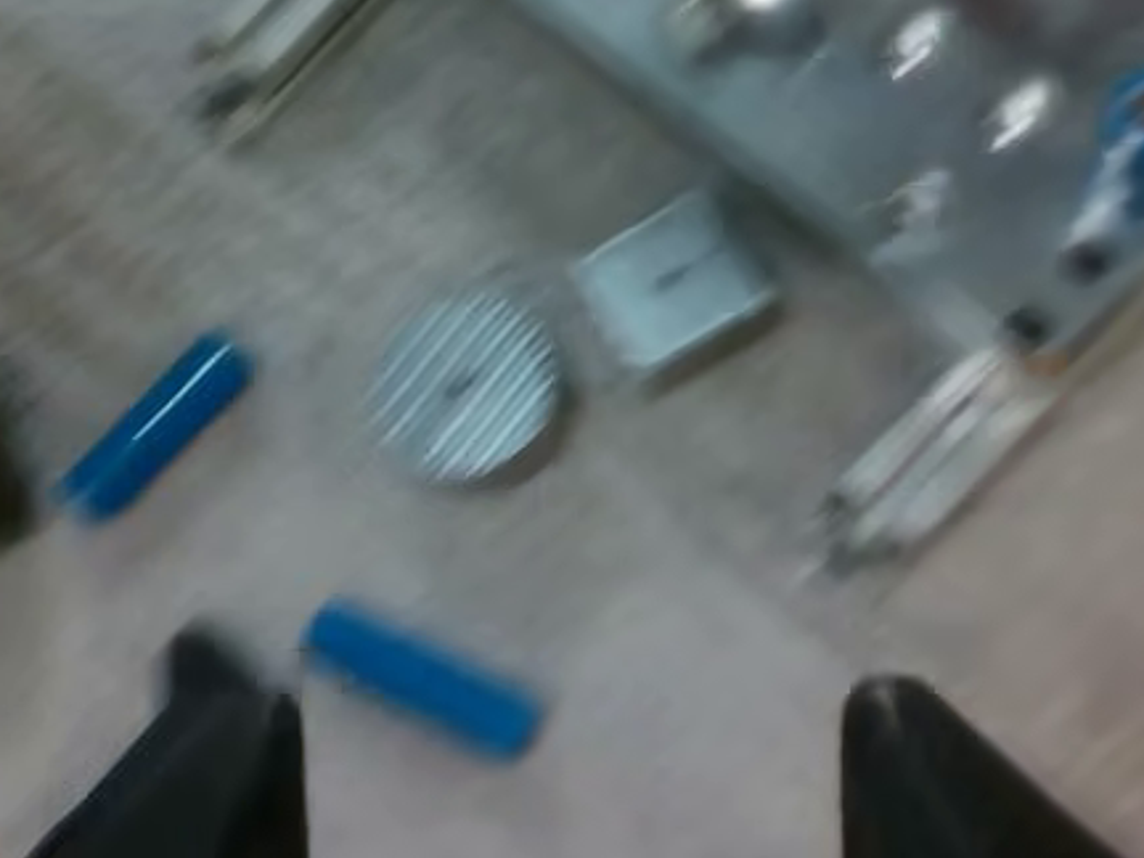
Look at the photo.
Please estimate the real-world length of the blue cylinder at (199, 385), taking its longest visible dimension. About 6.2 cm
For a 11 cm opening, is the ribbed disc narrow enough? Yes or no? Yes
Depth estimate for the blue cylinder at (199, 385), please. About 45.4 cm
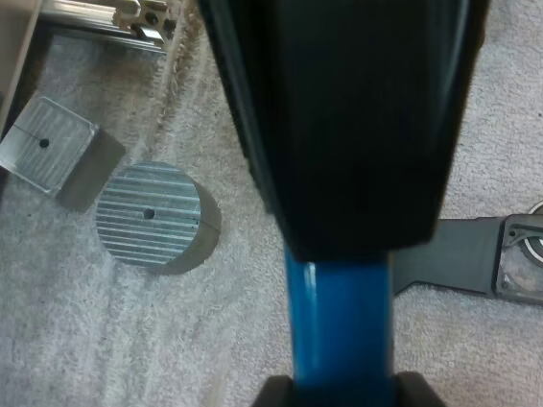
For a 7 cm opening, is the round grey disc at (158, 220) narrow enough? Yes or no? Yes
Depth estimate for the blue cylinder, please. About 8.2 cm
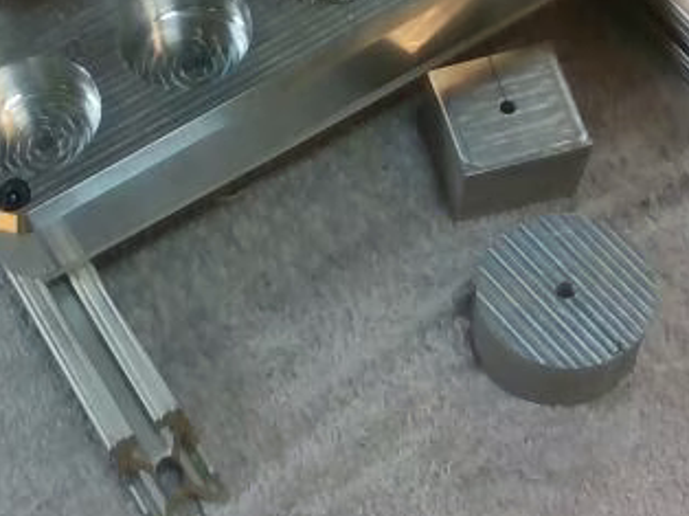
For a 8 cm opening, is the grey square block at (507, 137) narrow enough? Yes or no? Yes
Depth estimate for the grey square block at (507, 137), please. About 40.4 cm
